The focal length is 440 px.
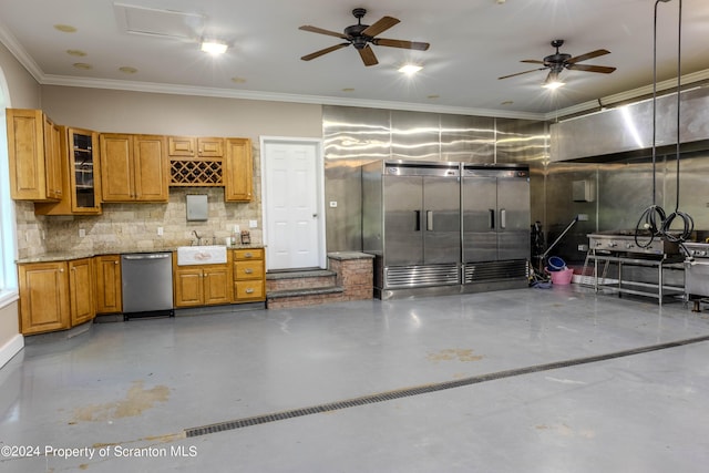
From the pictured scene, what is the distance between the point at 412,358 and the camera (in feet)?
13.2

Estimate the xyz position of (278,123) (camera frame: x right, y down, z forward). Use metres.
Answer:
(-1.22, -1.82, 7.02)

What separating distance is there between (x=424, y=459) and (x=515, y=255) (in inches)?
238

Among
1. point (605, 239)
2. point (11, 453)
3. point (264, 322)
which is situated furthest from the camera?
point (605, 239)

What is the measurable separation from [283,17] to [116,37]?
1.87 metres

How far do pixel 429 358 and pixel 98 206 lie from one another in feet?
15.6

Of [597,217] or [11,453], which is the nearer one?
[11,453]

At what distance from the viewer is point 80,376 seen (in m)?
3.73

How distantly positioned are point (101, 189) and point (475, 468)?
570cm

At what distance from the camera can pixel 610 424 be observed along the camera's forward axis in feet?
8.87

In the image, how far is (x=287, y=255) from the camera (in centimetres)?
725

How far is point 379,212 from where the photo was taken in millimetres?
6957

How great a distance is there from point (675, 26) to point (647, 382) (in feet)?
12.4

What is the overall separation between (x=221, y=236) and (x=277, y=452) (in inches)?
185

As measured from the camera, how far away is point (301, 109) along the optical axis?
7188 mm

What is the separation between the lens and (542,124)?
8.93 m

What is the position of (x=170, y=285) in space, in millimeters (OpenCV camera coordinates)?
(-2484, 656, 5871)

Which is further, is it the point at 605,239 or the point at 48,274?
the point at 605,239

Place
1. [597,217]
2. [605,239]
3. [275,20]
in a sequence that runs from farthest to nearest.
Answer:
[597,217] > [605,239] > [275,20]

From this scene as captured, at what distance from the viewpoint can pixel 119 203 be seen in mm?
6227

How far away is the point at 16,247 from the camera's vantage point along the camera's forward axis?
458cm

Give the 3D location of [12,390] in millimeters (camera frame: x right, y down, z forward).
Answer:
(-2702, 1218, 3447)
